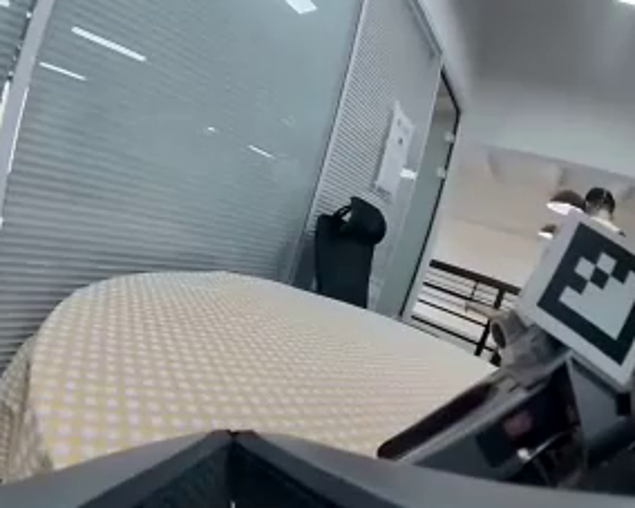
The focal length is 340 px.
Quick one: depth of point <162, 70>?
0.70 m

Give me the range from the camera to point <408, 57>.
1.78 m

closest to cam between point <405, 25> and point <358, 240>?
point <358, 240>

What depth does the camera see point <410, 240> at?
2.93 m

